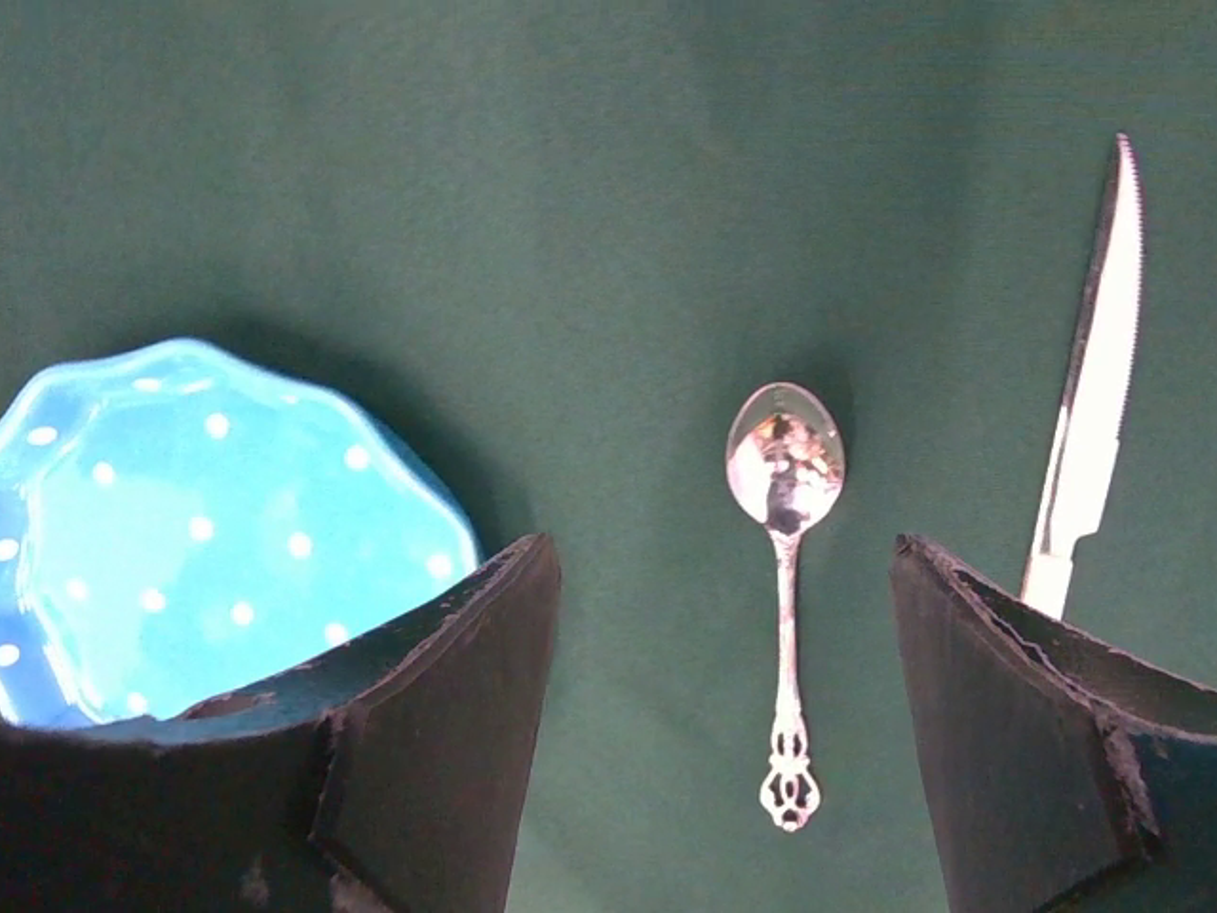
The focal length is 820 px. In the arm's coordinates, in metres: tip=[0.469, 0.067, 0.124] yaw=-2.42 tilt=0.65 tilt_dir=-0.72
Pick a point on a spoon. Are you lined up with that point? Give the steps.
Spoon: at (784, 447)
Where the gripper would land if lowered vertically: (755, 444)
Gap right in the image ≈ 0.008 m
Gap up in the image ≈ -0.002 m
Image right, in the arm's axes = (cos(yaw), sin(yaw)) = (cos(-2.42), sin(-2.42)) = (-0.751, -0.661)
Image up, in the arm's axes = (-sin(yaw), cos(yaw)) = (0.661, -0.751)
Move = gap right × image right + gap up × image up = 0.008 × (-0.751, -0.661) + (-0.002) × (0.661, -0.751) = (-0.007, -0.004) m
Target = tip + move = (0.469, 0.067) + (-0.007, -0.004) = (0.462, 0.063) m
Length of the move = √((-0.007)² + (-0.004)²) = 0.008 m
Lined up (within 0.02 m)? 0.008 < 0.02, so yes
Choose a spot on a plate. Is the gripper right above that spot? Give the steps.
Plate: at (206, 524)
Where the gripper would land if lowered vertically: (755, 444)
Gap right in the image ≈ -0.188 m
Gap up in the image ≈ -0.036 m
Image right, in the arm's axes = (cos(yaw), sin(yaw)) = (cos(-2.42), sin(-2.42)) = (-0.751, -0.661)
Image up, in the arm's axes = (-sin(yaw), cos(yaw)) = (0.661, -0.751)
Move = gap right × image right + gap up × image up = -0.188 × (-0.751, -0.661) + (-0.036) × (0.661, -0.751) = (0.117, 0.151) m
Target = tip + move = (0.469, 0.067) + (0.117, 0.151) = (0.586, 0.218) m
Length of the move = √(0.117² + 0.151²) = 0.191 m
Lined up (within 0.02 m)? 0.191 ≥ 0.02, so no
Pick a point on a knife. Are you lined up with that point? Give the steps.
Knife: at (1107, 318)
Where the gripper would land if lowered vertically: (755, 444)
Gap right in the image ≈ 0.098 m
Gap up in the image ≈ 0.035 m
Image right, in the arm's axes = (cos(yaw), sin(yaw)) = (cos(-2.42), sin(-2.42)) = (-0.751, -0.661)
Image up, in the arm's axes = (-sin(yaw), cos(yaw)) = (0.661, -0.751)
Move = gap right × image right + gap up × image up = 0.098 × (-0.751, -0.661) + 0.035 × (0.661, -0.751) = (-0.050, -0.091) m
Target = tip + move = (0.469, 0.067) + (-0.050, -0.091) = (0.419, -0.024) m
Length of the move = √((-0.050)² + (-0.091)²) = 0.104 m
Lined up (within 0.02 m)? 0.104 ≥ 0.02, so no
